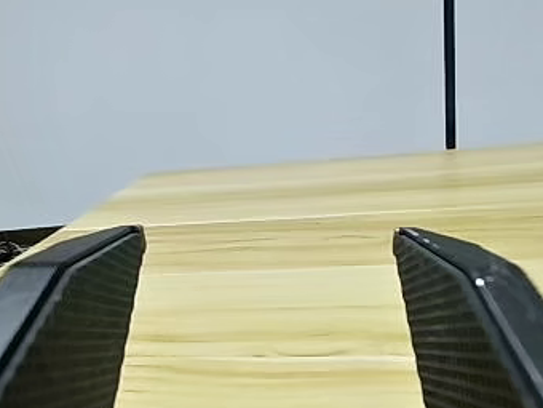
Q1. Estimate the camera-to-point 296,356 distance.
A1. 310 mm

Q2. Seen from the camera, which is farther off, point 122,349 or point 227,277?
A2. Point 227,277

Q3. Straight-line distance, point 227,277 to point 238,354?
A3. 120 mm

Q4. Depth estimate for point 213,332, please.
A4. 348 mm

